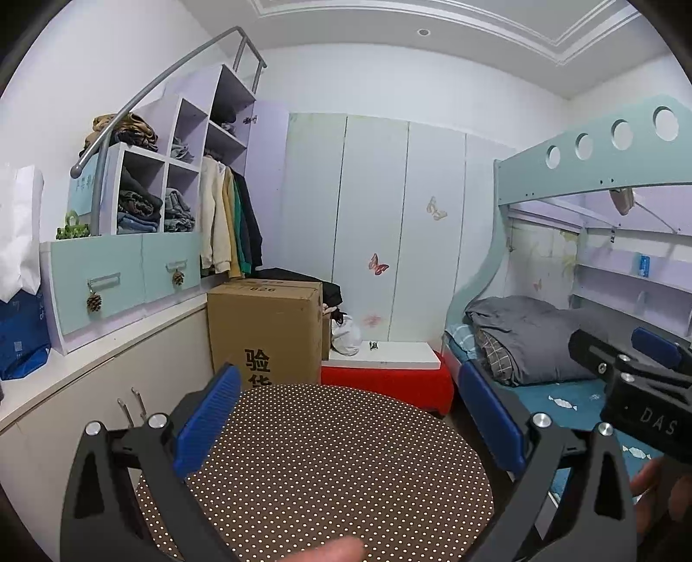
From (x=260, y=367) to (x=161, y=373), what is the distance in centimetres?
41.6

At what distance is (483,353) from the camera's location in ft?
4.078

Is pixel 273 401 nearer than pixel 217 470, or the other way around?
pixel 217 470

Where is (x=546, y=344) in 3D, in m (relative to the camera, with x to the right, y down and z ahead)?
(0.985, 0.274, 1.022)

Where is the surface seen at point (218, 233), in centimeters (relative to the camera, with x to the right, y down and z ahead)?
(-57.9, -24.7, 107.4)

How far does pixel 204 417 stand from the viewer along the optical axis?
0.078m

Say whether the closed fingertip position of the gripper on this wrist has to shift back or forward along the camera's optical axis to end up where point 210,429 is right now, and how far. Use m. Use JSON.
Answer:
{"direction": "back", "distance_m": 0.050}

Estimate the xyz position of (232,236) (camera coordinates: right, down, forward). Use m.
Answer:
(-0.539, -0.246, 1.142)

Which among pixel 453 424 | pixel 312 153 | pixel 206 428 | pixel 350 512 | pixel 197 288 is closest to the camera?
pixel 206 428

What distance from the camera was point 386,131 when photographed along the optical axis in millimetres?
1466

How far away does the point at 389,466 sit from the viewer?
363mm

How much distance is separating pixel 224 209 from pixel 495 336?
4.769 feet

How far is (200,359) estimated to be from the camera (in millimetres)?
940

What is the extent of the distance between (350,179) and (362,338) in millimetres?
1018

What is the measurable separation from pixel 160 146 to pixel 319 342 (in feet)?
3.542

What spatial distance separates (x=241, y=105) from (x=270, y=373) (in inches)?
63.63

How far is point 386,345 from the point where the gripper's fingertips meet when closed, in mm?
1588

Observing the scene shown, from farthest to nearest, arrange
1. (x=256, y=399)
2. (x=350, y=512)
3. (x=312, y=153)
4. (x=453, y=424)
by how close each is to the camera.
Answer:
(x=312, y=153), (x=453, y=424), (x=256, y=399), (x=350, y=512)

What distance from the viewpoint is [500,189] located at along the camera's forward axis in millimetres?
1431

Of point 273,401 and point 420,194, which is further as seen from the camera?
point 420,194

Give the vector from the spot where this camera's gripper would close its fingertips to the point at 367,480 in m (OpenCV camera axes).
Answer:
(0.031, 0.260, 0.202)

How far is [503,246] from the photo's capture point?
155.3 cm

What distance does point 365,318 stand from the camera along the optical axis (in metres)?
1.700

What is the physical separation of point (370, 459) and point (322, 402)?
0.628 feet

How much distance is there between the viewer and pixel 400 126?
1456 mm

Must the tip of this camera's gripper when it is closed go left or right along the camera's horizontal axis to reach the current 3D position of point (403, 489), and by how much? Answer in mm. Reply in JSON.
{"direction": "right", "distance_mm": 85}

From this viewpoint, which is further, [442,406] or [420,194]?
[420,194]
